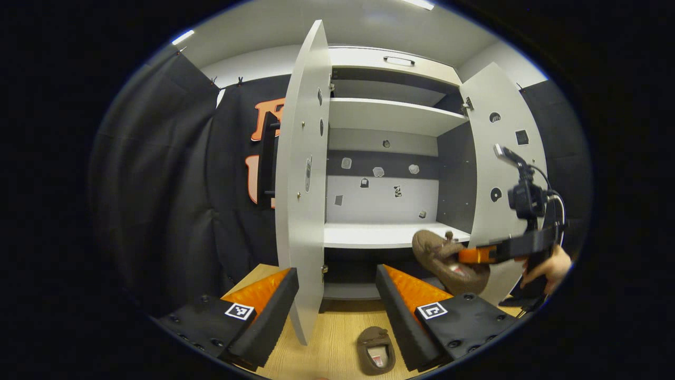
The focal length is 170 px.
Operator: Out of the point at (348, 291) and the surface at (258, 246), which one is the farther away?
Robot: The surface at (258, 246).
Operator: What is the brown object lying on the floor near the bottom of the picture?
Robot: A shoe
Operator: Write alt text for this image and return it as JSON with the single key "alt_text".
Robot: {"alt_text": "Wide-angle view of an open white cabinet with two brown shoes, one on the floor and one held in a gripper, with black curtains to the left."}
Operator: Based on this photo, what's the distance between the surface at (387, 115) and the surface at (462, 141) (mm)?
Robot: ~310 mm.
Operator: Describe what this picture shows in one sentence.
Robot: A fisheye view from a gripper shows an open white cabinet with empty shelves, one brown shoe on the wooden floor, and another brown shoe held by a second gripper on the right.
